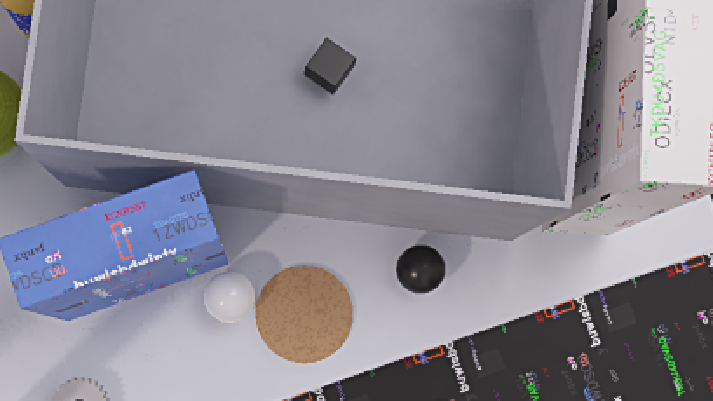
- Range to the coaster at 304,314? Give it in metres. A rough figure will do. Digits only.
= 1.10
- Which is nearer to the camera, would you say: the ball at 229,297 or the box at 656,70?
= box
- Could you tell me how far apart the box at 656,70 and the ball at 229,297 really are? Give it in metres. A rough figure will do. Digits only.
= 0.41
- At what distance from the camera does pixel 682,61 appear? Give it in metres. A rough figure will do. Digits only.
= 0.85
